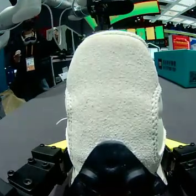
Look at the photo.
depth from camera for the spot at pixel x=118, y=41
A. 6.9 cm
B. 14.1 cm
A.
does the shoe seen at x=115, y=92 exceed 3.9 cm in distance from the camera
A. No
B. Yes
B.
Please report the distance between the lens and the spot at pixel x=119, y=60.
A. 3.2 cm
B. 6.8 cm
B.
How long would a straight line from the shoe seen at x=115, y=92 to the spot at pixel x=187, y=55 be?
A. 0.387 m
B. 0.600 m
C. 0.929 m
A.
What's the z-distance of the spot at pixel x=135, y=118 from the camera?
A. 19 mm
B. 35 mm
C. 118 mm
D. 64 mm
D.
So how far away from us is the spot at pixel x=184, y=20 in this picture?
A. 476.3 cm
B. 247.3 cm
A.
